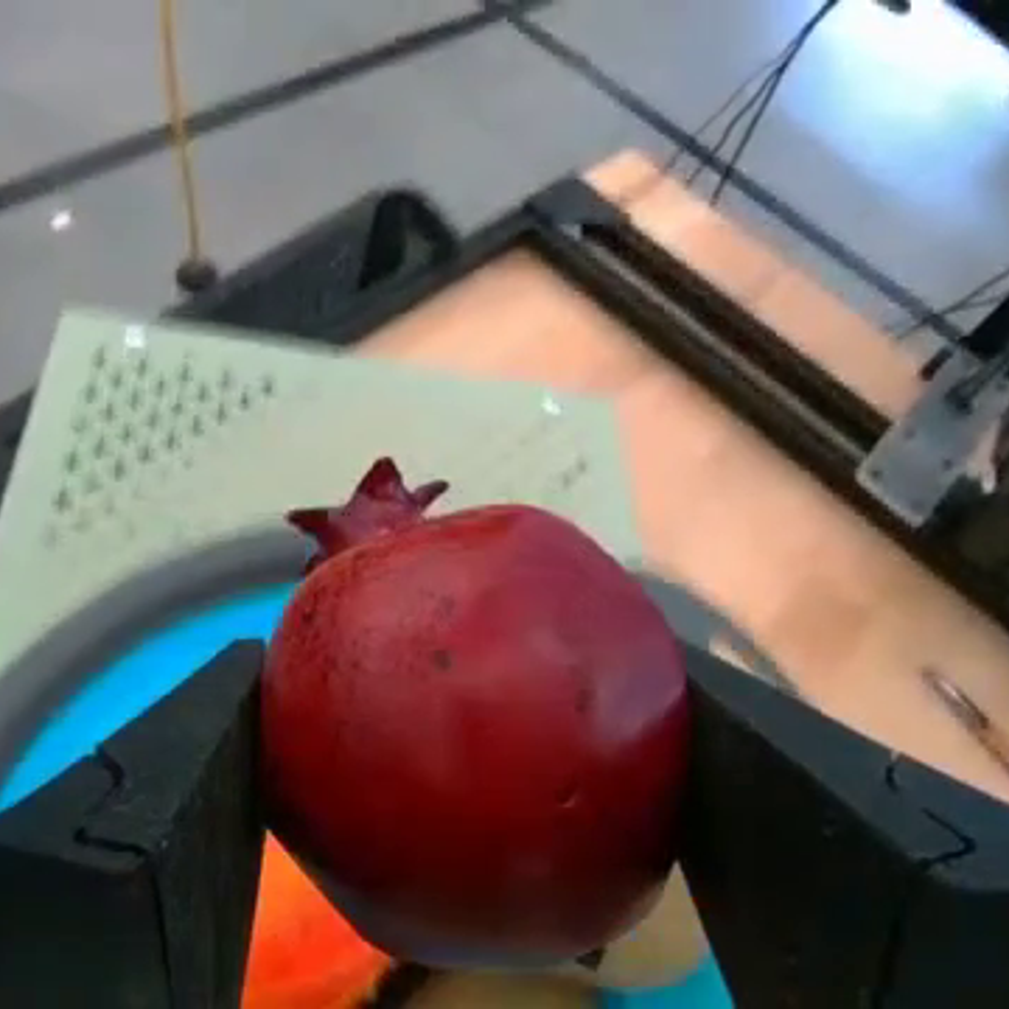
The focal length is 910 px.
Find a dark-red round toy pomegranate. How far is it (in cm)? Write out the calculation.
Position in the image: (475, 702)
Edges: (265, 691), (684, 751)
Size in pixels = √((684 − 265)² + (751 − 691)²) = 423 px
True size ≈ 4.2 cm
Distance = focal length × true size ÷ size in pixels = 910 × 4.2 ÷ 423 = 9.0 cm
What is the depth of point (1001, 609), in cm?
55.5
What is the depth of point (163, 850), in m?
0.07
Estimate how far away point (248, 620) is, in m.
0.23
